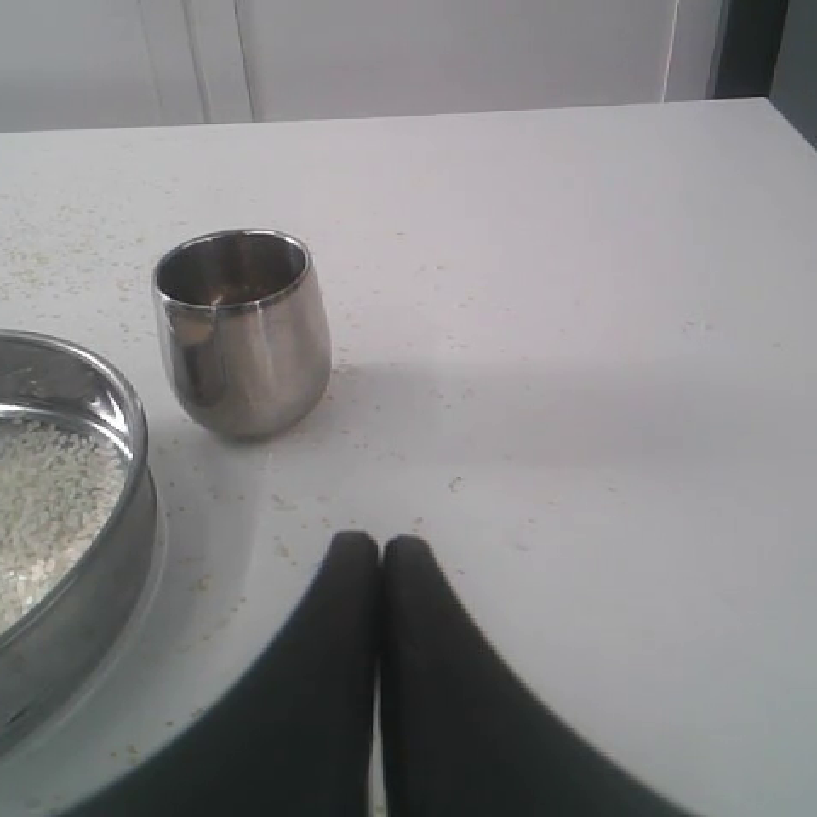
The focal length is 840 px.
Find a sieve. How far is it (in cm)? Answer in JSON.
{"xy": [5, 433], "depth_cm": 39.1}
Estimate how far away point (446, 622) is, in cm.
9.2
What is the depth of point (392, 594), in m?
0.098
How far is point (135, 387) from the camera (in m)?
0.433
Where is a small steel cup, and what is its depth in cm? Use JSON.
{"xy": [244, 336], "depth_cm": 35.2}
